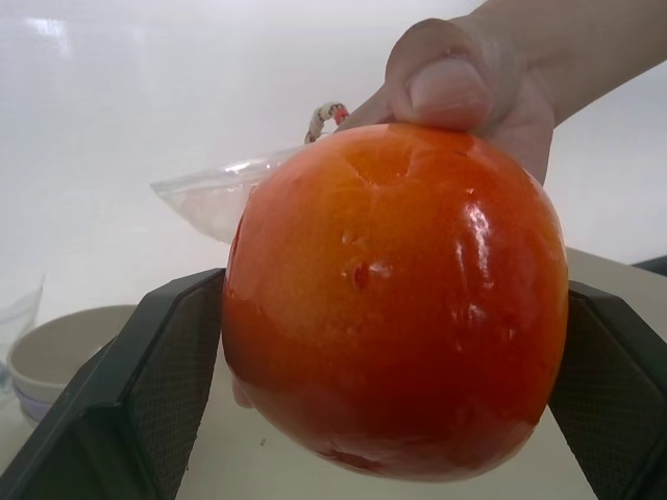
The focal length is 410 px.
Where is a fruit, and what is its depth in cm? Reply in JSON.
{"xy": [396, 302], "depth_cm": 6.4}
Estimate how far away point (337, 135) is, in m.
0.083
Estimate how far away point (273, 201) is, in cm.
7.8
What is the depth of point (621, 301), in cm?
7.9
